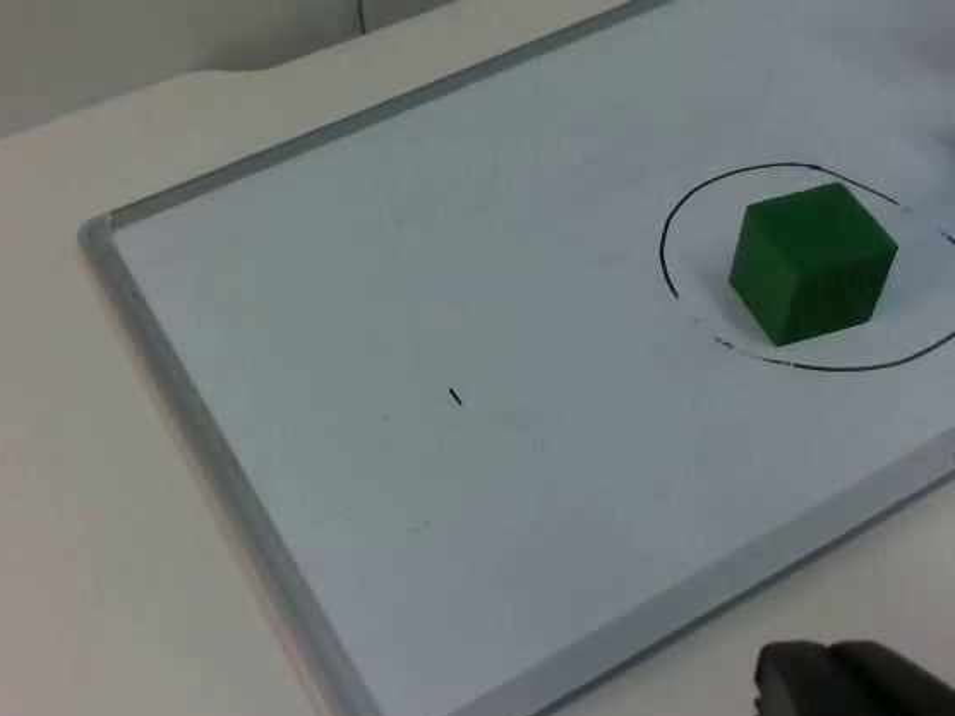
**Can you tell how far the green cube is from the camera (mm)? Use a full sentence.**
Looking through the camera, the green cube is about 476 mm away.

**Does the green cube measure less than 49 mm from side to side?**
Nope.

